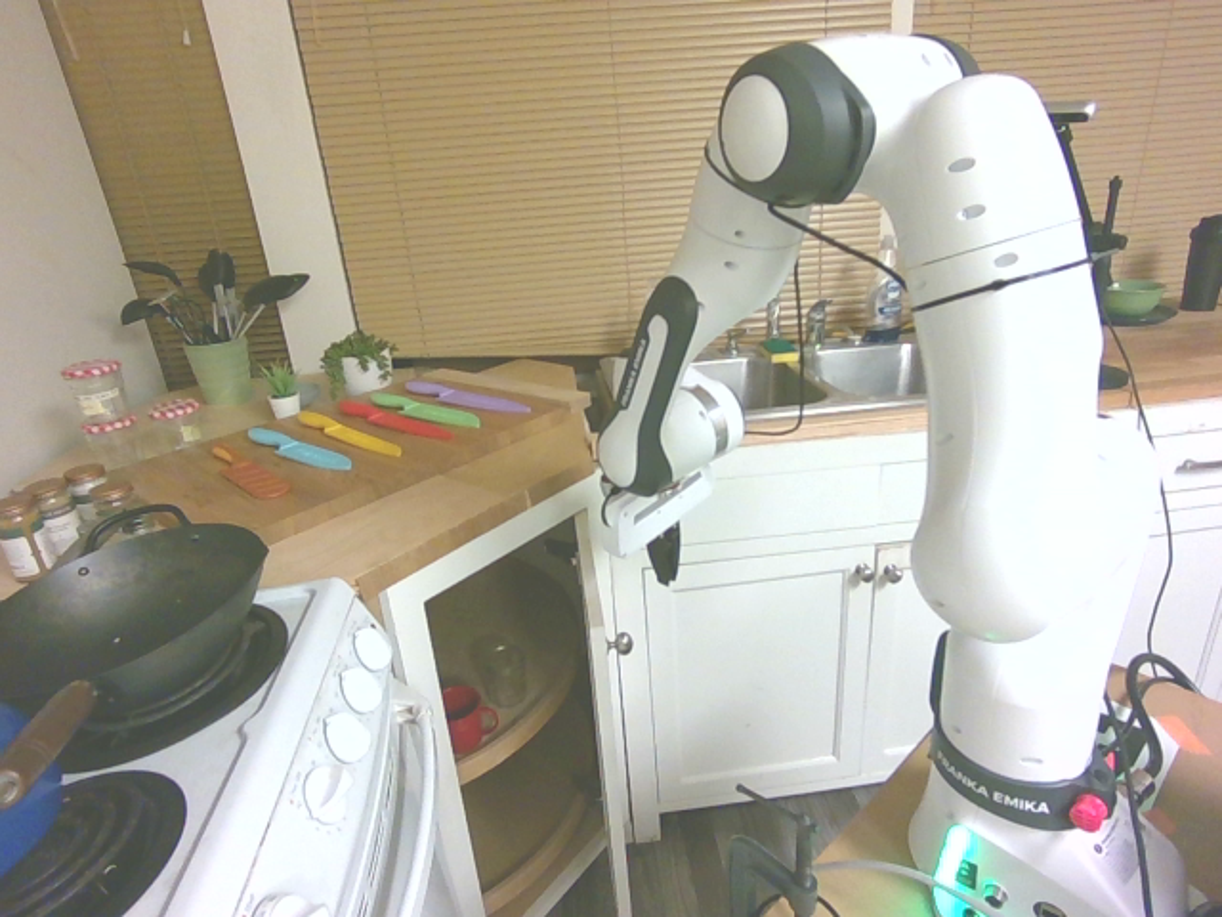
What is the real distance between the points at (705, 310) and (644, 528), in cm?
36.3
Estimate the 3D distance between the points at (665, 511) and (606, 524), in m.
0.095
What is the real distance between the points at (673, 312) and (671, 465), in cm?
17.8
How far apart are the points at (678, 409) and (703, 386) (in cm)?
5.4
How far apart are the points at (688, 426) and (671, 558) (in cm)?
28.8
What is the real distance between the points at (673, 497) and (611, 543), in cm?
11.1
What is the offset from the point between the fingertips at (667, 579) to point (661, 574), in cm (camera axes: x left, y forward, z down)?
0.9, -1.6, -1.1
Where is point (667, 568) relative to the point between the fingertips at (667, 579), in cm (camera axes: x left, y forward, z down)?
0.2, -2.6, -2.0
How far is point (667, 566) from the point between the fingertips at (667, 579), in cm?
3.6
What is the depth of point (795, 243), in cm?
68.8
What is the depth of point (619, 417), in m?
0.802
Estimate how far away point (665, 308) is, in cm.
71.3
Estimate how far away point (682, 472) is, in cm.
83.3
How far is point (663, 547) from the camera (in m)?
1.031
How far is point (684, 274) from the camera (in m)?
0.708
